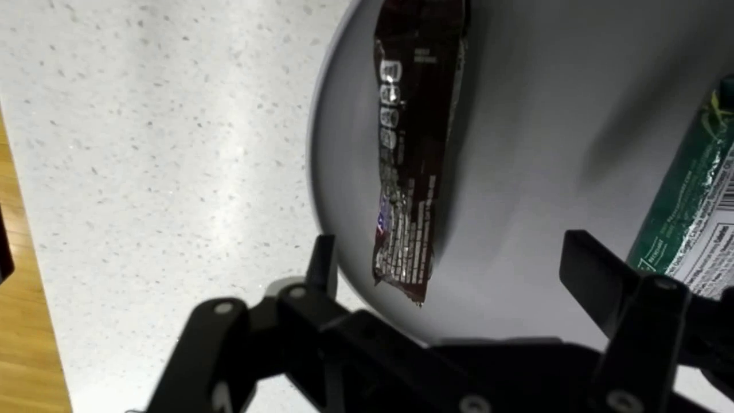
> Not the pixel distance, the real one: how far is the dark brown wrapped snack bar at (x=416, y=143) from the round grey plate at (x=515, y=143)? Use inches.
approximately 2.2 in
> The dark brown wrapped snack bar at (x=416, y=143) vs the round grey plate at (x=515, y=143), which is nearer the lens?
the dark brown wrapped snack bar
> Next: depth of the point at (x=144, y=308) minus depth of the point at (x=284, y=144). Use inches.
approximately 2.8 in
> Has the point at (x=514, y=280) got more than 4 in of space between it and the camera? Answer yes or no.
yes
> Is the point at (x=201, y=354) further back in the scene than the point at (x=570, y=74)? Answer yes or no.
no
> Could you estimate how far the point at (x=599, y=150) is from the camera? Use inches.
approximately 7.4 in
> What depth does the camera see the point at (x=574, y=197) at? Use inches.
approximately 7.9 in
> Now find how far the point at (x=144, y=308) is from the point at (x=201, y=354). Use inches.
approximately 8.4 in
